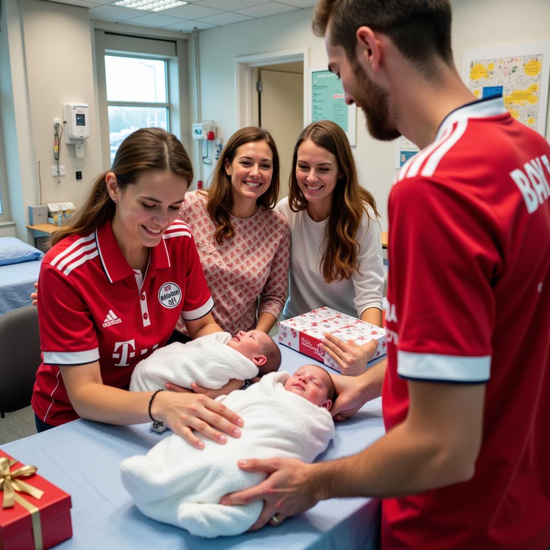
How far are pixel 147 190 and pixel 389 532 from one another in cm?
101

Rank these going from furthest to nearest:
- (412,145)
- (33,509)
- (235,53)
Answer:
(235,53)
(412,145)
(33,509)

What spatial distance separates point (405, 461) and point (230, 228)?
4.95 ft

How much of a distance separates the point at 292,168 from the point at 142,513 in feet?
5.14

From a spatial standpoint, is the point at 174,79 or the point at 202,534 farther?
the point at 174,79

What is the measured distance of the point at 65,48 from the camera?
4848 mm

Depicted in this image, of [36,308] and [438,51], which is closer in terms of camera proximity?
[438,51]

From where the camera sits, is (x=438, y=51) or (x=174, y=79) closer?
(x=438, y=51)

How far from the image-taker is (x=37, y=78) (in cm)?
474

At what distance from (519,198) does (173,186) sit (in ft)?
3.17

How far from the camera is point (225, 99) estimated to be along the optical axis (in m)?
5.87

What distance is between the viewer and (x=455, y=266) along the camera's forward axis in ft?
2.17

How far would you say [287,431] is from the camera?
113cm

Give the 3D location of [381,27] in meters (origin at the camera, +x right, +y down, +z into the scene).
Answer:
(0.16, -0.38, 0.80)

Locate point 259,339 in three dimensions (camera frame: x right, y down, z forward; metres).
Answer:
(-0.05, 0.20, 1.66)

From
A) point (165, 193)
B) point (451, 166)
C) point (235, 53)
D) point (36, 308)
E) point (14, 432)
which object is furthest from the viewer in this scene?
point (235, 53)

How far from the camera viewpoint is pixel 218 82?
19.4 feet

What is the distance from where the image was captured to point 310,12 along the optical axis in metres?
4.94

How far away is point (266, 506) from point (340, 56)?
2.73ft

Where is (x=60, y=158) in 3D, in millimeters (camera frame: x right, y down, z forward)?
(-2059, -1119, 5039)

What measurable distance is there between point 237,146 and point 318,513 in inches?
60.0

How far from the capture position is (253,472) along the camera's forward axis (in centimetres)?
102

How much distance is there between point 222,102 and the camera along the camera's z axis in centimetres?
590
